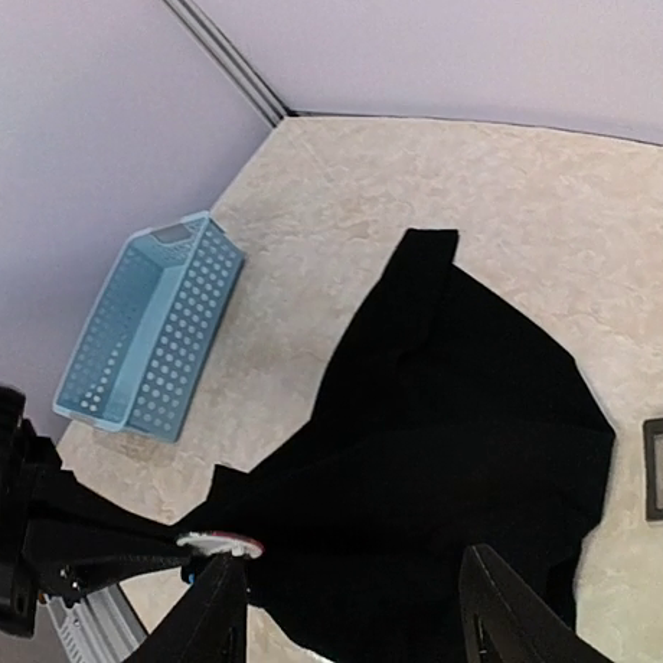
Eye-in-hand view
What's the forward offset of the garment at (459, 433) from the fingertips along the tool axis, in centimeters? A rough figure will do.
approx. 23 centimeters
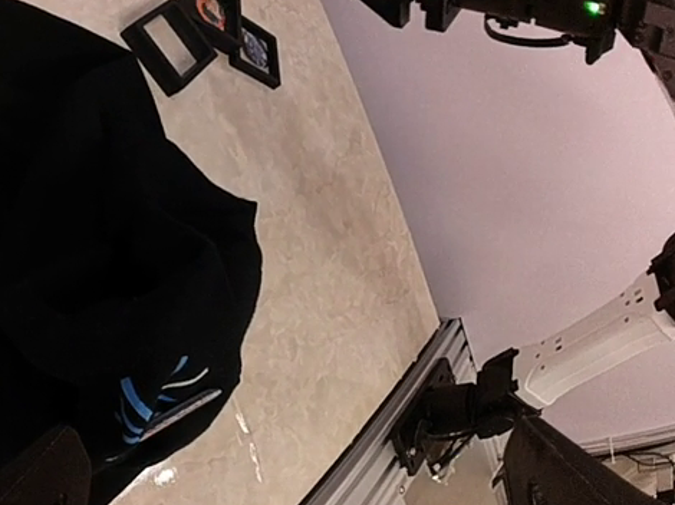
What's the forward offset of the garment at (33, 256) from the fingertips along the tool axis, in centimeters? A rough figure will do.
approx. 13 centimeters
